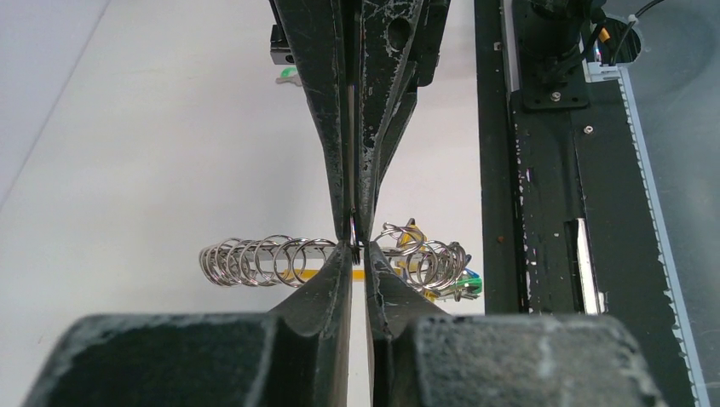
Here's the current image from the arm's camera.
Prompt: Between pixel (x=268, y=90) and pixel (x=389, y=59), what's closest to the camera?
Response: Looks like pixel (x=389, y=59).

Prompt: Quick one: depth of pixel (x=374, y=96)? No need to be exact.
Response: That's 12 cm.

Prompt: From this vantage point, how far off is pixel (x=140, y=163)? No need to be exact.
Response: Roughly 54 cm.

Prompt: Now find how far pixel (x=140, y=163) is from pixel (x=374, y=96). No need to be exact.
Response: Estimated: 53 cm.

